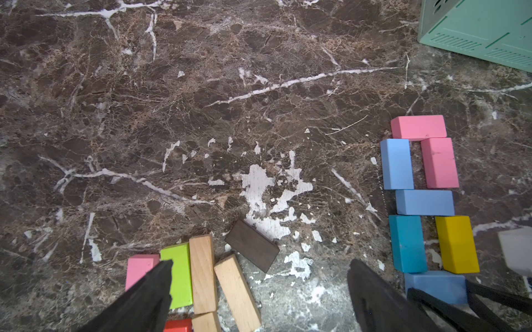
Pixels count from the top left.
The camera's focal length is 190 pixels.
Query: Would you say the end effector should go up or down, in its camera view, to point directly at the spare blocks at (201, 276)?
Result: Down
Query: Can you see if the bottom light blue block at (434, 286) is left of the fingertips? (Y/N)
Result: N
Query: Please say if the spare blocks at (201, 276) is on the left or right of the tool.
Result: Left
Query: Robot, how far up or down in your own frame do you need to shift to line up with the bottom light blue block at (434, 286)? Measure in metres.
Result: Down by 0.125 m
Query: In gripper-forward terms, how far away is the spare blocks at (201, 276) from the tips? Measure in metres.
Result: 0.071 m
